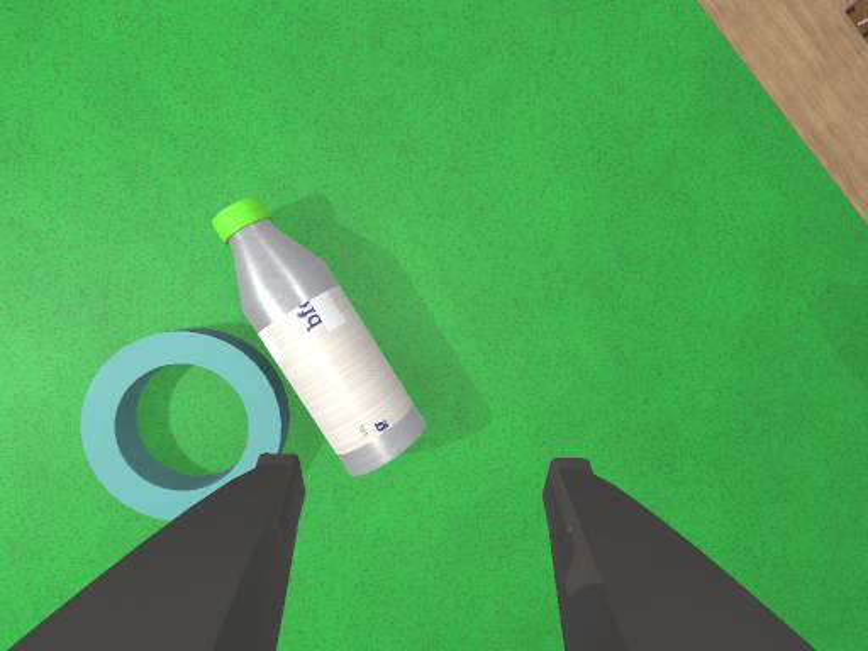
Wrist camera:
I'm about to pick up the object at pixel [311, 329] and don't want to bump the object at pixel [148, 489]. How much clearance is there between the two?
1 centimeter
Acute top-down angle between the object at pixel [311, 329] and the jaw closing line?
57 degrees
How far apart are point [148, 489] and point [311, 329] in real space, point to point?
14 centimeters
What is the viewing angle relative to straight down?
6 degrees
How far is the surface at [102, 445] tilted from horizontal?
0 degrees
